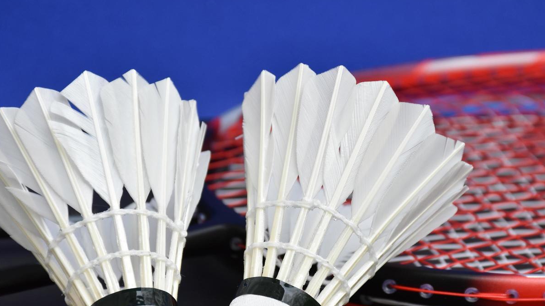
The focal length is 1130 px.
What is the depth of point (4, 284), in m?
0.32
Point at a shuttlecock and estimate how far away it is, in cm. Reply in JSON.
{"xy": [107, 231], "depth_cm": 31.3}
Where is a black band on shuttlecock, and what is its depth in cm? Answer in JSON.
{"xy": [127, 302], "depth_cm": 27.9}
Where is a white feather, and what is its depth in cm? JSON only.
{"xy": [343, 169], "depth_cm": 31.3}
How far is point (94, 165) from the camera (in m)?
0.31
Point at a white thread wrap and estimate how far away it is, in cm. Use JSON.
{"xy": [118, 254], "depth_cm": 28.9}
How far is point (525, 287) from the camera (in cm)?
31.7
